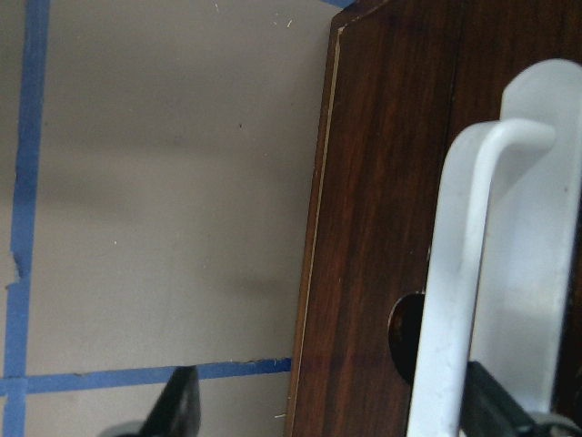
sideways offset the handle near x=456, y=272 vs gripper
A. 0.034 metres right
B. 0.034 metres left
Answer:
A. 0.034 metres right
